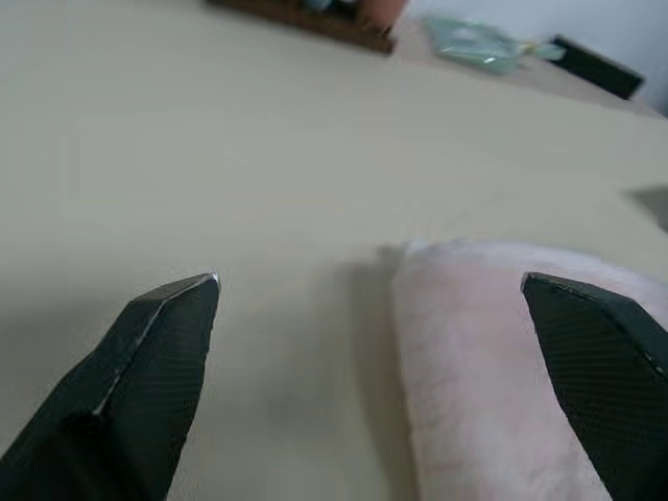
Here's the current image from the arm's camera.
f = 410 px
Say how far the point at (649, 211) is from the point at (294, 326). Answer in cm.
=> 41.3 cm
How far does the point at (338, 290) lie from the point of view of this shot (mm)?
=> 197 mm
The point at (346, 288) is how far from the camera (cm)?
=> 19.9 cm
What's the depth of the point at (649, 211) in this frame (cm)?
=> 40.8 cm
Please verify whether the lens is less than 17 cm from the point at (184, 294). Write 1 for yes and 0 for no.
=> 1
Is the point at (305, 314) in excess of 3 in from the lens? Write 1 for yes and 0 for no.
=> 1
